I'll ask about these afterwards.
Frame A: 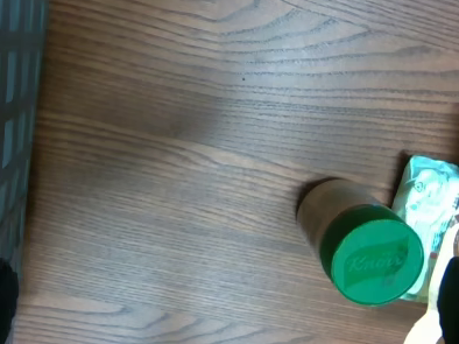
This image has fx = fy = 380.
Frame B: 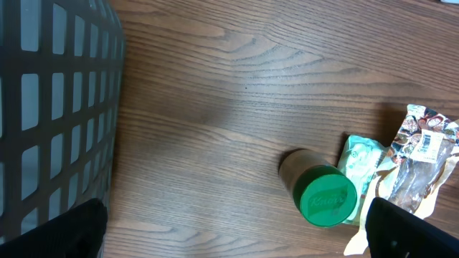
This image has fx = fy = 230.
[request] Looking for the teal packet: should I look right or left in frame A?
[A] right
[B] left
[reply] [A]
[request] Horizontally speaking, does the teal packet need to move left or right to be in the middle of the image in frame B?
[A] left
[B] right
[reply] [A]
